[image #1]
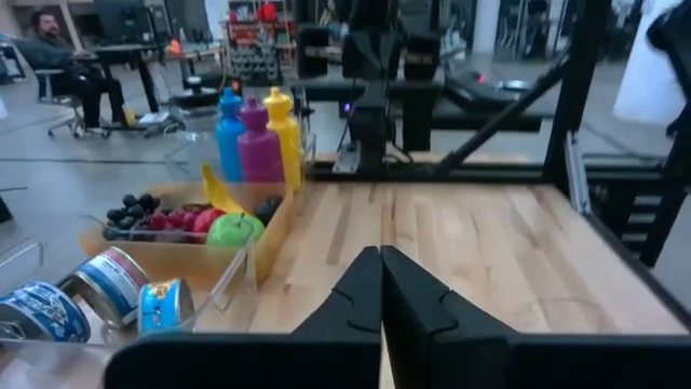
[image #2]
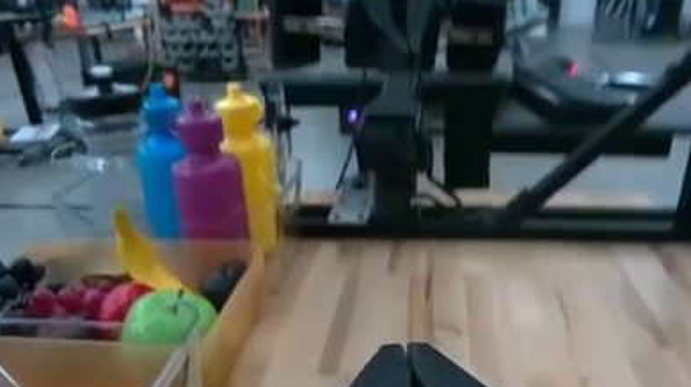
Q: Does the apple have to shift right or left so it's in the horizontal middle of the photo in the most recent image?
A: right
